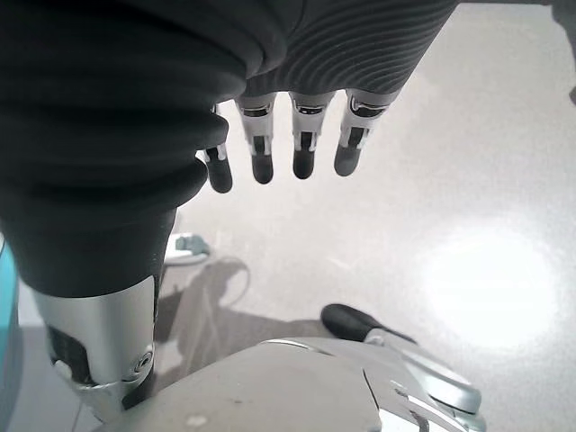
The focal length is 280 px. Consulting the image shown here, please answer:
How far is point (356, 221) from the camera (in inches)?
23.72

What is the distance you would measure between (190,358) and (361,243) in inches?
18.98

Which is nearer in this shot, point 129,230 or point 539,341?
point 129,230

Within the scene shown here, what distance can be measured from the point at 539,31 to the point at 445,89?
20.0cm

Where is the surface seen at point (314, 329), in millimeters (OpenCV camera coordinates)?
(64, 240, 597)

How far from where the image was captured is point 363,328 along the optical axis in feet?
1.801

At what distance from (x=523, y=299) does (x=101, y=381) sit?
638 millimetres

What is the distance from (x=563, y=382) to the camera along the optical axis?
18.03 inches

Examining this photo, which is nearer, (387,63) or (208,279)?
(387,63)

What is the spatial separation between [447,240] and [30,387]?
2.445 feet

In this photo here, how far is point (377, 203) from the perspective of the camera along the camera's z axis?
0.594 meters

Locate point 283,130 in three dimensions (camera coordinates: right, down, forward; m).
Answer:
(-0.005, -0.219, 0.690)

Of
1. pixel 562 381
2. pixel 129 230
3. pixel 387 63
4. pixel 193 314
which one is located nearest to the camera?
pixel 129 230

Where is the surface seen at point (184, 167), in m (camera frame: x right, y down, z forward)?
(-0.023, -0.012, 0.064)

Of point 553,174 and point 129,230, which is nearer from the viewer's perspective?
point 129,230

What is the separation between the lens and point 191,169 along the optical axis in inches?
2.58

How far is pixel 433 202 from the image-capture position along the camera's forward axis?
561mm

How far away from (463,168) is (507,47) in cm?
26.5

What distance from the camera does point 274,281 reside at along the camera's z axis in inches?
25.21

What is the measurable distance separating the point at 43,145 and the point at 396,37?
0.267ft

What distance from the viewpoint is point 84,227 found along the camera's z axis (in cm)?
5.4

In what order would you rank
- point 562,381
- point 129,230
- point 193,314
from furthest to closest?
1. point 193,314
2. point 562,381
3. point 129,230

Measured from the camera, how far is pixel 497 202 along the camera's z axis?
52.7 centimetres
